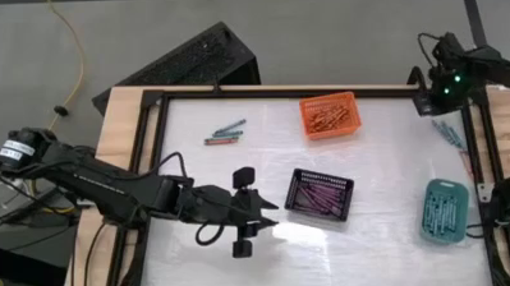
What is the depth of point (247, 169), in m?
0.843
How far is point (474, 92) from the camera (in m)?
1.034
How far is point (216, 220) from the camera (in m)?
0.793
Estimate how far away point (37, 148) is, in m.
0.713
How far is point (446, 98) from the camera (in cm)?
100.1
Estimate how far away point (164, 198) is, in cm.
73.6
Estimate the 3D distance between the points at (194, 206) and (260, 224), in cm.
17.2
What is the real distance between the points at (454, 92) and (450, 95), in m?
0.016
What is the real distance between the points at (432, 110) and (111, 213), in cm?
78.0
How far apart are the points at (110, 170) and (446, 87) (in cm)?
75.6
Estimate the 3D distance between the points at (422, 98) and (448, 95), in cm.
6.1
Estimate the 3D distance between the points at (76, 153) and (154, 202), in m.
0.152
